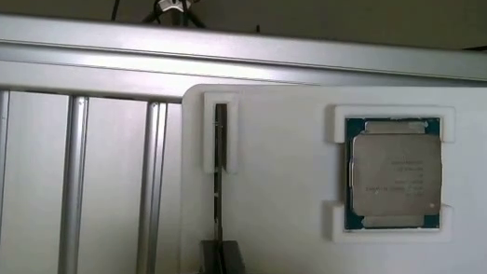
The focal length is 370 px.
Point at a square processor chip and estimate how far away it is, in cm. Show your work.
Location: (393, 190)
Opposite edges: (393, 119), (393, 227)
Apparent span = 227 - 119 = 108 px
Physical span ≈ 5.0 cm
Distance from the camera = focal length · physical span / apparent span = 370 · 5.0 / 108 = 17.1 cm
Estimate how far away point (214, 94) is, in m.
0.158
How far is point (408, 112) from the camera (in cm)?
17.2
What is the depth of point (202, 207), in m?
0.178
